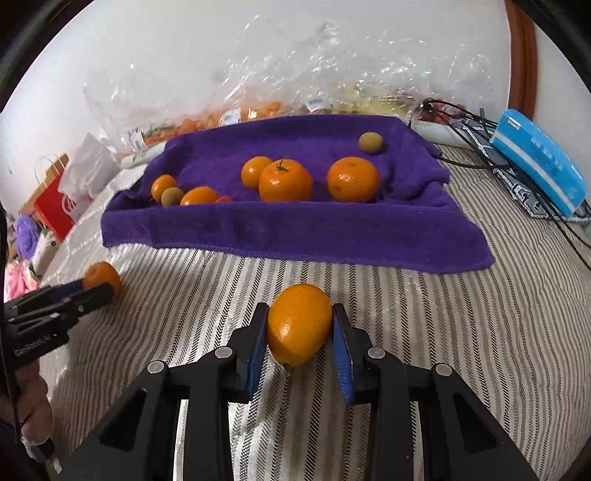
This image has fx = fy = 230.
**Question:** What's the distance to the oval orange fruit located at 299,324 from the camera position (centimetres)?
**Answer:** Around 9.6 centimetres

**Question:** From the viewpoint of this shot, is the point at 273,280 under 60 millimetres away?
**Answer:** Nope

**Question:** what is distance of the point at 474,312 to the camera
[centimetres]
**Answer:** Around 11.1 centimetres

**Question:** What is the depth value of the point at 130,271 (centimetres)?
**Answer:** Around 17.6 centimetres

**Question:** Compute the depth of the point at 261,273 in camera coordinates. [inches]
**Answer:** Around 6.1 inches

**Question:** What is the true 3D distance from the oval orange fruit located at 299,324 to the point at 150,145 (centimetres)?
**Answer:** Around 46.2 centimetres

